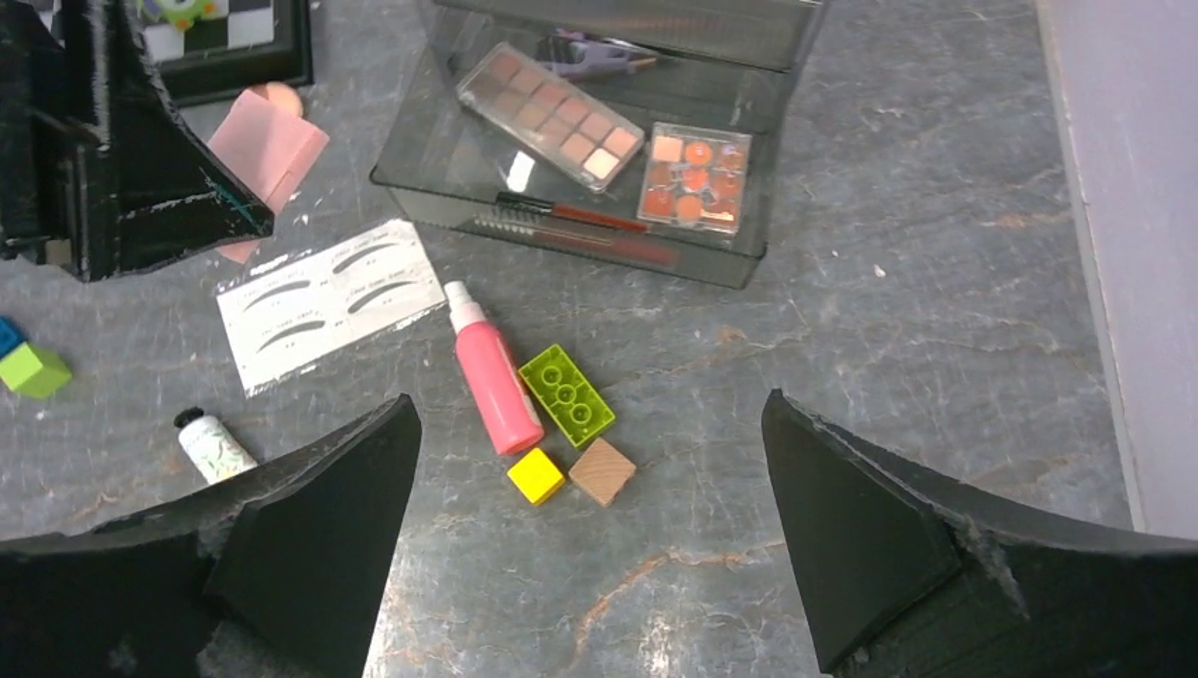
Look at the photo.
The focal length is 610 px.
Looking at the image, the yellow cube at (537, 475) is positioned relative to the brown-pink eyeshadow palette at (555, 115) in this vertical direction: down.
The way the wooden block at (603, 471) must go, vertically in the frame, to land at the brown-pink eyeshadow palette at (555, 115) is up.
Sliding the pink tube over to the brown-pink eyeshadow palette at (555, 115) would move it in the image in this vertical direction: up.
